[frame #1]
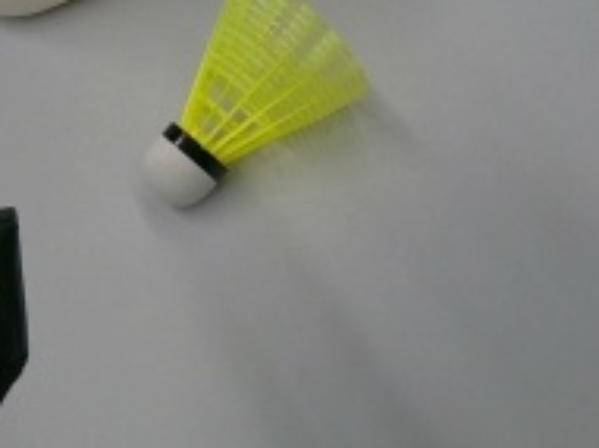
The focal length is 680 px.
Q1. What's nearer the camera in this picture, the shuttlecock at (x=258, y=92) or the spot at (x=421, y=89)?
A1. shuttlecock at (x=258, y=92)

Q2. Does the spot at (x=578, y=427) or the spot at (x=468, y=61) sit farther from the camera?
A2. spot at (x=468, y=61)

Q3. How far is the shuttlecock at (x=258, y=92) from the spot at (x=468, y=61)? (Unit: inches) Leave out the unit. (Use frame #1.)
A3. 3.9

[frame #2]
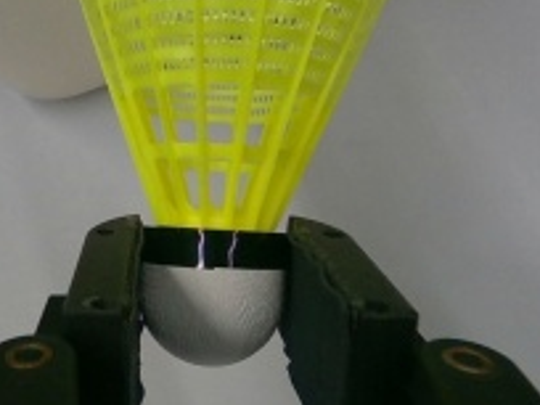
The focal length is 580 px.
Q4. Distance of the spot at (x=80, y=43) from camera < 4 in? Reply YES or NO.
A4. NO

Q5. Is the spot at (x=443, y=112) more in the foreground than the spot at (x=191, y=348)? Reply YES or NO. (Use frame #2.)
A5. NO

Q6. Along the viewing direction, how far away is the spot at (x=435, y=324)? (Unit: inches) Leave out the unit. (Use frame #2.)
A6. 7.8

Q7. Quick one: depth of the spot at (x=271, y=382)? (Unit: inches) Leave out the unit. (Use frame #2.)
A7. 7.4

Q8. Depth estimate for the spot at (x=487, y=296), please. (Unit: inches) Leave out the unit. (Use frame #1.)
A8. 8.9

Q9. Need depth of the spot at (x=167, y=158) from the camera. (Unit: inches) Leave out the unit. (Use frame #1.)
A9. 9.1

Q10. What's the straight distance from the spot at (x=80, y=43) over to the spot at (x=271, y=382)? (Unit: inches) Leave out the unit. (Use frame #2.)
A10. 5.1

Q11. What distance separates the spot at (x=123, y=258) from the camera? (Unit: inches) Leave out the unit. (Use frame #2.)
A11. 3.1

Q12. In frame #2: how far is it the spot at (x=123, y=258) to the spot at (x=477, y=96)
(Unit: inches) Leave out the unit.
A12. 7.3

